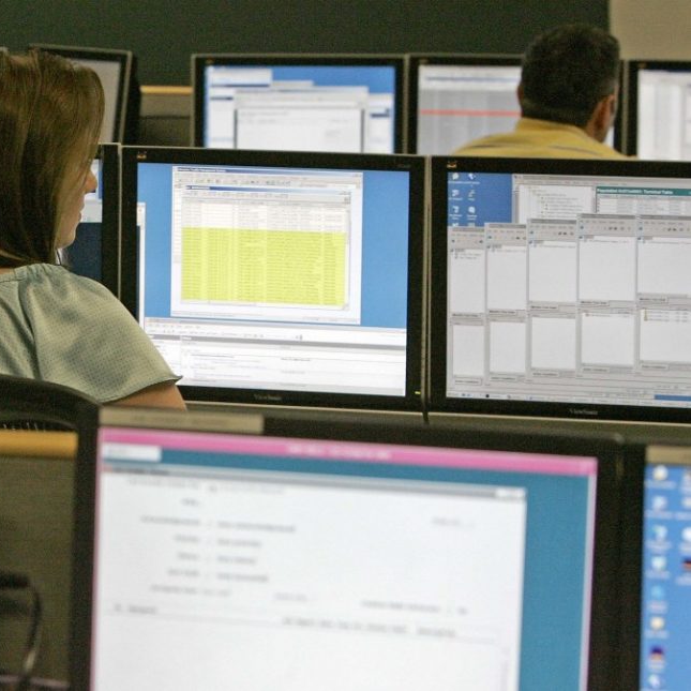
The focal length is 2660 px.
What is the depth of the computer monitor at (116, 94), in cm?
731.6
